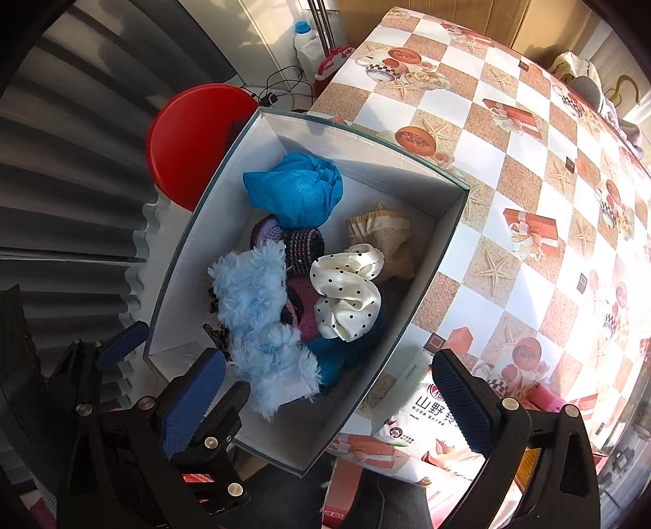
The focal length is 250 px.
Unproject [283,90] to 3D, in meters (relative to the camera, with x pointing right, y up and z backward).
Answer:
(-0.201, 0.848, -0.893)

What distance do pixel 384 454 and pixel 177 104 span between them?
71.3 cm

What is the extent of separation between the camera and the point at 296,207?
224mm

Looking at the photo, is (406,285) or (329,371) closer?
(329,371)

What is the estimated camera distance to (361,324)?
0.194 m

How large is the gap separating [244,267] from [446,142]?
0.908 ft

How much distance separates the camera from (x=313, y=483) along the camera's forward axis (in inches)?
13.04

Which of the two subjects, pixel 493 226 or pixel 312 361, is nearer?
pixel 312 361

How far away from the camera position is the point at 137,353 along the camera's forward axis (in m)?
1.042

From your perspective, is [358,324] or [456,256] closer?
[358,324]

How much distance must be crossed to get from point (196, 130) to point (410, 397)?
0.617 meters

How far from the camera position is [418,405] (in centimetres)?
19.4

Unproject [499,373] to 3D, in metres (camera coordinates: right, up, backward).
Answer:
(0.209, -0.117, -0.237)

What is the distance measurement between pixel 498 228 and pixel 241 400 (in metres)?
0.306

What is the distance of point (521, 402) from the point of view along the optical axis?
0.718 feet

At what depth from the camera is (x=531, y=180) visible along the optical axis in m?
0.231

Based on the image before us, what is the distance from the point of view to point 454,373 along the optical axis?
3.42 inches
